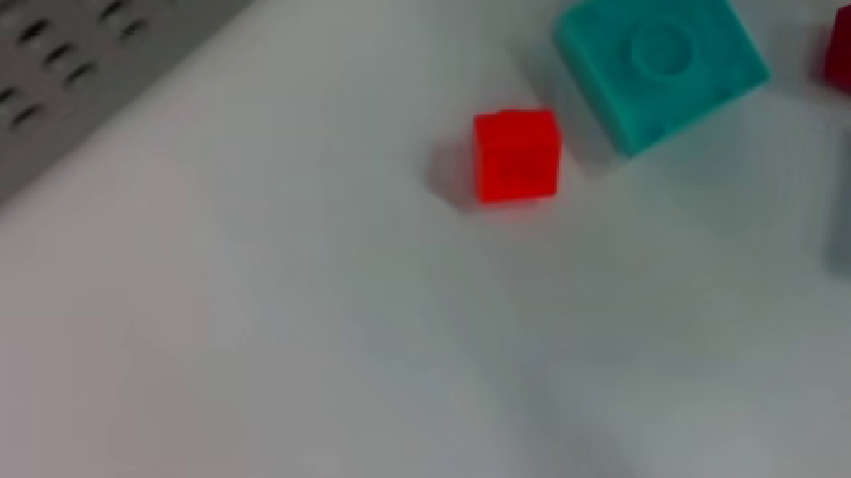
The real-world width of the small red cube seen at [518, 142] is close to 1.6 centimeters.
The picture puts the blue block seen at [657, 48] at a depth of 20.0 centimeters.
Seen from the camera, the small red cube seen at [518, 142] lies at a depth of 18.8 centimeters.
